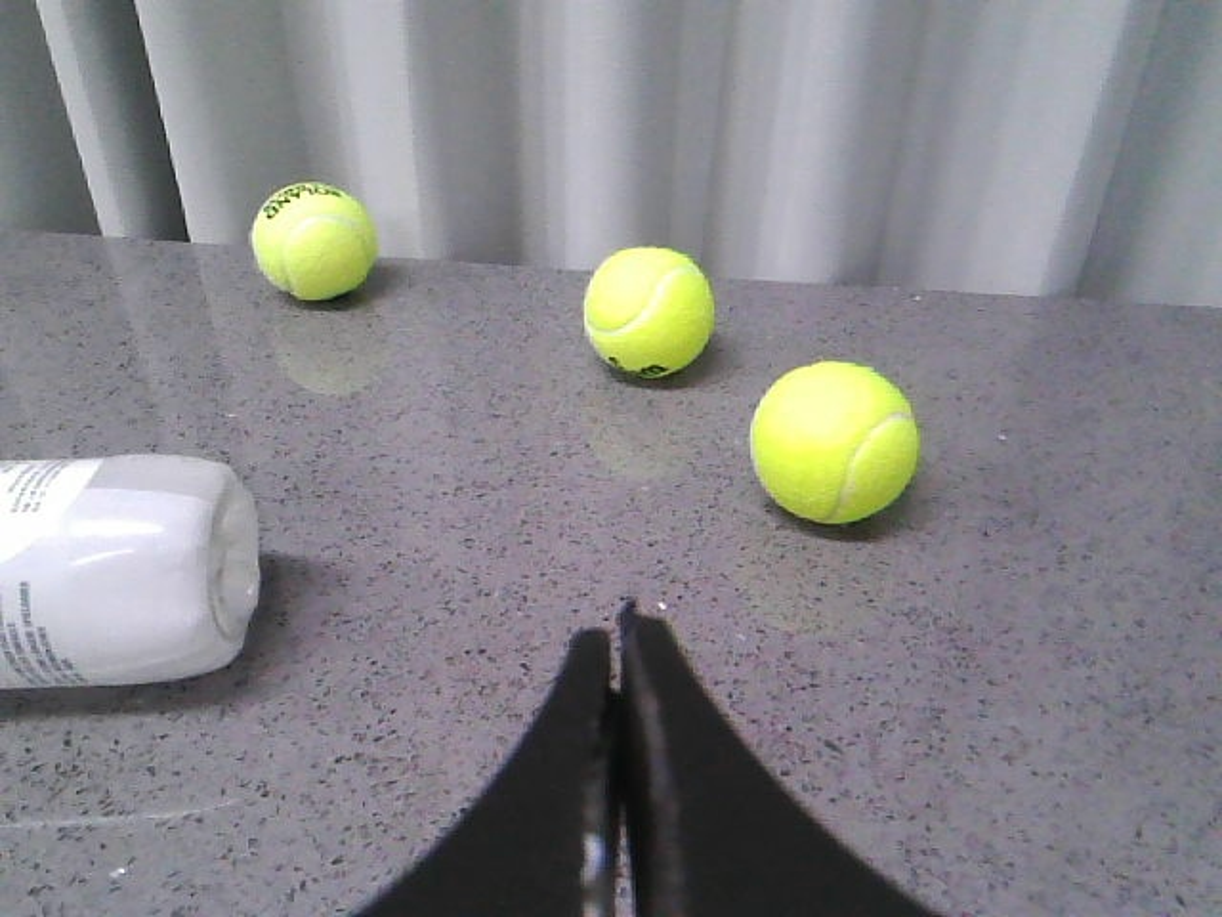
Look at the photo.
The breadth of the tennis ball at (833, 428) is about 0.06m.
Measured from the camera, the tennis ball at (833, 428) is 0.36m away.
